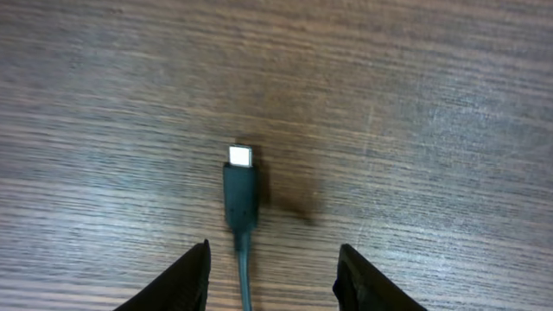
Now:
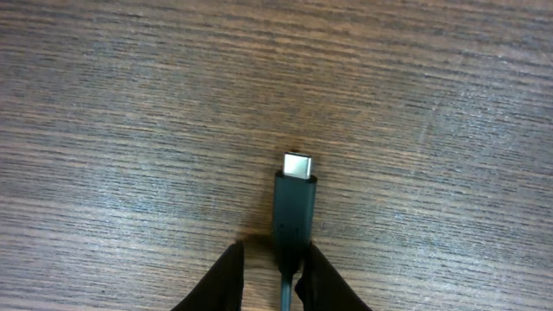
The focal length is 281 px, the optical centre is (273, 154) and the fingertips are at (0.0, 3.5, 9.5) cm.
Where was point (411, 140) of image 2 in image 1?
[361, 121]
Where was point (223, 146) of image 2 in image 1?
[198, 127]
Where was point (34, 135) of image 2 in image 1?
[24, 118]
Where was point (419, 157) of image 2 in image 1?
[369, 137]
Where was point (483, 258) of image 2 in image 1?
[428, 227]
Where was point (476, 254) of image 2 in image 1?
[422, 224]
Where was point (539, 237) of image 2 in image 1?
[472, 206]
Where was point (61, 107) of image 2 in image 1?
[50, 92]
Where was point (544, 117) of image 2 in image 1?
[468, 102]
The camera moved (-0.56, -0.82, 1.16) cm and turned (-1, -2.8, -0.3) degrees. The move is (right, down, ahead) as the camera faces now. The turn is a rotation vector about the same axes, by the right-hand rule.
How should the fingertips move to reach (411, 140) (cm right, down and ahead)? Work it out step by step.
Match in image 1: (361, 121)
Lens distortion: small
Corrected for the turn = (361, 121) rotated by (1, 2.8, 0.3) degrees = (377, 116)
Parallax in x = 377 - 411 = -34 px
Pixels from centre = 377 - 273 = 104 px
Depth = (focal length × move right - pixels from centre × move ahead) / parallax = (281 × (-0.56) - 104 × 1.16) / (-34) = (-157.36 - 120.64) / (-34) = -278 / (-34) = 8.2 cm
Right of the camera = (x - centre x) × depth / focal length = (411 - 273) × 8.2 / 281 = 4.0 cm
Down from the camera = (y - centre y) × depth / focal length = (140 - 154) × 8.2 / 281 = -0.4 cm
From the fingertips = (right, down, depth) - fingertips = (4.0, -0.4, 8.2) - (0.0, 3.5, 9.5) = (4.0, -3.9, -1.3) cm
Between the fingers? no
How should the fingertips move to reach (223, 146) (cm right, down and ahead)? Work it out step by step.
Match in image 1: (198, 127)
Lens distortion: small
Corrected for the turn = (198, 127) rotated by (1, 2.8, 0.3) degrees = (213, 122)
Parallax in y = 122 - 146 = -24 px
Pixels from centre = 122 - 154 = -32 px
Depth = (focal length × move down - pixels from centre × move ahead) / parallax = (281 × (-0.82) - (-32) × 1.16) / (-24) = (-230.42 - (-37.12)) / (-24) = -193.3 / (-24) = 8.1 cm
Right of the camera = (x - centre x) × depth / focal length = (223 - 273) × 8.1 / 281 = -1.4 cm
Down from the camera = (y - centre y) × depth / focal length = (146 - 154) × 8.1 / 281 = -0.2 cm
From the fingertips = (right, down, depth) - fingertips = (-1.4, -0.2, 8.1) - (0.0, 3.5, 9.5) = (-1.4, -3.7, -1.4) cm
Between the fingers? no
